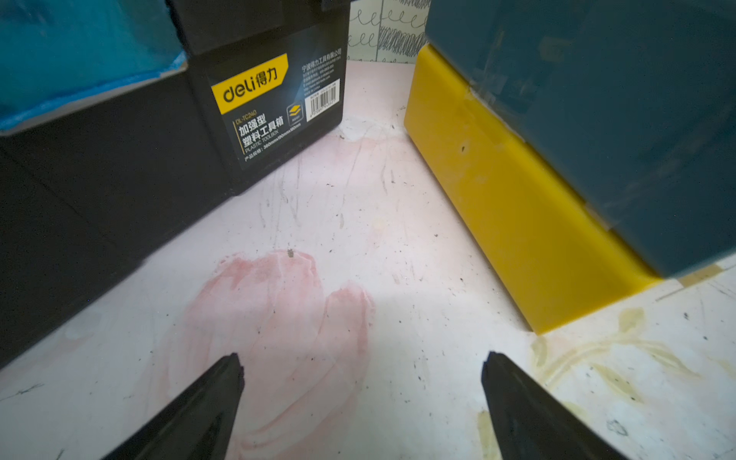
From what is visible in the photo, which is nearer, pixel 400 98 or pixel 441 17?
pixel 441 17

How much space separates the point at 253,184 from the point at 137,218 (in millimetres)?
77

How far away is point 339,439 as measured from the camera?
0.125 metres

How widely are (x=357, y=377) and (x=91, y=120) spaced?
0.162 metres

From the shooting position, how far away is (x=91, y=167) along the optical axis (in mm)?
112

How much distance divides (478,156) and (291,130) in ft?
0.457

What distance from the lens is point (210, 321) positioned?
5.90 inches

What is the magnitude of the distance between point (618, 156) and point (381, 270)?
12.9 centimetres

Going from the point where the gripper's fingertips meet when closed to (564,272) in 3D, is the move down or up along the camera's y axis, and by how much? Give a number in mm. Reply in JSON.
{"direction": "up", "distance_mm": 27}

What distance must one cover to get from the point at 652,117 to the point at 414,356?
5.57 inches

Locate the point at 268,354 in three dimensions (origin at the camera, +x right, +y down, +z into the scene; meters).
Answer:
(-0.052, 0.067, 0.143)

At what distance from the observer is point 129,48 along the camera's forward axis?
3.67 inches

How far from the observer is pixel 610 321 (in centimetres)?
17.1

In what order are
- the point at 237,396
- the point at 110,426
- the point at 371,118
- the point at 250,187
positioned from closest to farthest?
1. the point at 237,396
2. the point at 110,426
3. the point at 250,187
4. the point at 371,118

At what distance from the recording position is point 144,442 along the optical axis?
59 mm

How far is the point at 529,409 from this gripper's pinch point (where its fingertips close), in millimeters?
52

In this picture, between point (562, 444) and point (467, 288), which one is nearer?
point (562, 444)

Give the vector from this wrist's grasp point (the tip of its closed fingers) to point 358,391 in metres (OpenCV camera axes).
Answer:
(-0.002, 0.033, 0.041)

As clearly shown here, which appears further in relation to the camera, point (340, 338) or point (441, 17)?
point (441, 17)

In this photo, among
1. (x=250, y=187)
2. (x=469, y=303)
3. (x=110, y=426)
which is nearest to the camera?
(x=110, y=426)

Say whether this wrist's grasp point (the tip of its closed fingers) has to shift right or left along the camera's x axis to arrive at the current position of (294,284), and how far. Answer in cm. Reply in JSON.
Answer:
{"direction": "left", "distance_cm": 4.4}

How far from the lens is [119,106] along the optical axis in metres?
0.108

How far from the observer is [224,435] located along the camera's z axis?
0.085 metres

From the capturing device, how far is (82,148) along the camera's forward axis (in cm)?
10.6

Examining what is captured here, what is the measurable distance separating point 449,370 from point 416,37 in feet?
1.307

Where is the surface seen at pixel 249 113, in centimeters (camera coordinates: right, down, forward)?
(-7.2, -6.6, 16.4)

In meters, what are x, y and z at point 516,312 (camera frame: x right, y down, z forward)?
(0.101, 0.054, 0.169)
